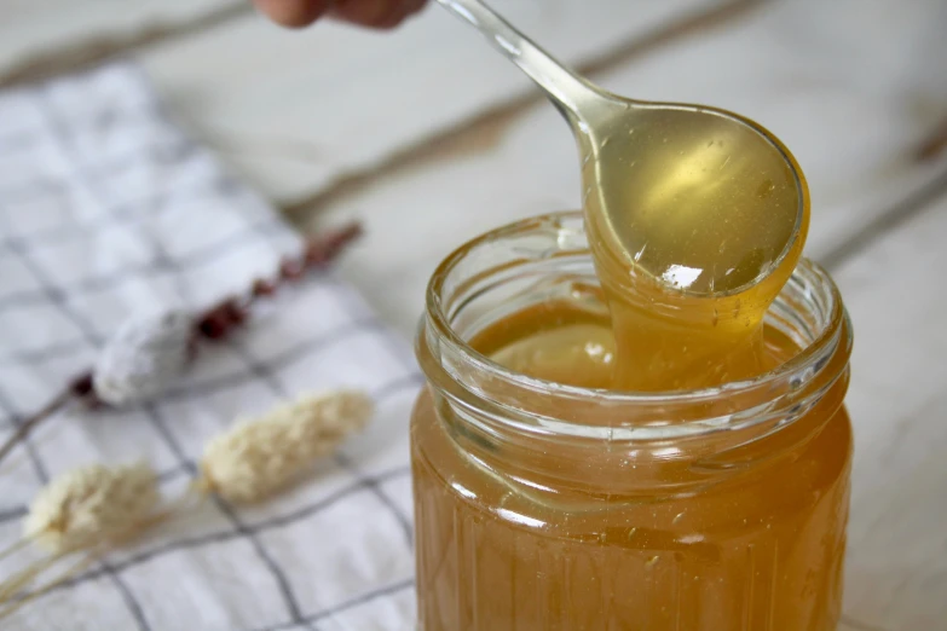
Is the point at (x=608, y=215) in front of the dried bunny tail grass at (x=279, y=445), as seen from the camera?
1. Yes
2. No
1
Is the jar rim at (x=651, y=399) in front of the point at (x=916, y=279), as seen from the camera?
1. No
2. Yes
2
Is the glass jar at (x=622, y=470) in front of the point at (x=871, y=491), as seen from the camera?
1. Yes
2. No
1
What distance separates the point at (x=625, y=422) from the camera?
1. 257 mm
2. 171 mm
1
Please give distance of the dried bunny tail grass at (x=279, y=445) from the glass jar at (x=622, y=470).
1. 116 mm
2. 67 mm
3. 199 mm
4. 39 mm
1
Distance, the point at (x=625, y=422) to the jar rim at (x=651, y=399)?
6 mm.
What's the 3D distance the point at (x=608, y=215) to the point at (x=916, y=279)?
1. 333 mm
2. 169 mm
2
